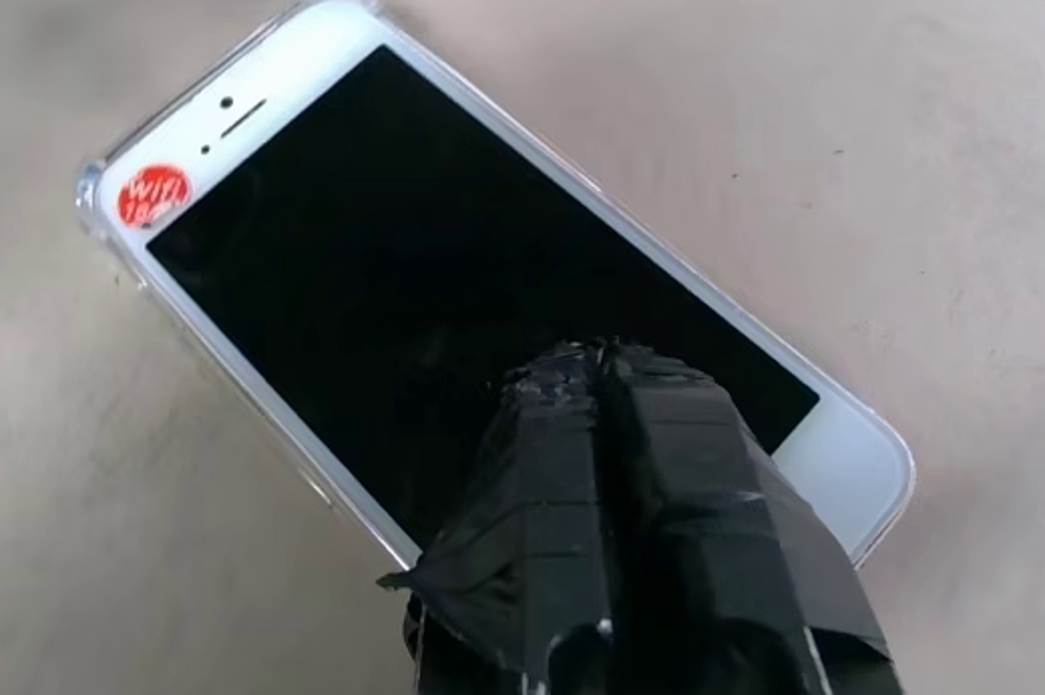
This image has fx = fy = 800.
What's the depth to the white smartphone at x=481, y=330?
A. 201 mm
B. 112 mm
B. 112 mm
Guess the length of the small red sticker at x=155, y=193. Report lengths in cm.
1.2 cm
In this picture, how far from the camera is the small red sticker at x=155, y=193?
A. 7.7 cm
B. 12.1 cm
B. 12.1 cm
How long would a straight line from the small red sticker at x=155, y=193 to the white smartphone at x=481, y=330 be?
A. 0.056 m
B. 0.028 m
A. 0.056 m
